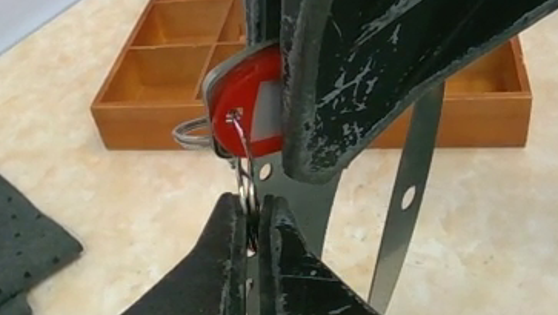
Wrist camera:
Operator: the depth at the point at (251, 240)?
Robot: Around 125 millimetres.
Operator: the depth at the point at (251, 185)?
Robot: Around 136 millimetres.
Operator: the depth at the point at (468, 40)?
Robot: Around 116 millimetres.
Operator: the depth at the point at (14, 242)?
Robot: Around 489 millimetres.
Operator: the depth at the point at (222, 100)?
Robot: Around 115 millimetres.
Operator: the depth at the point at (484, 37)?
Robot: Around 115 millimetres.
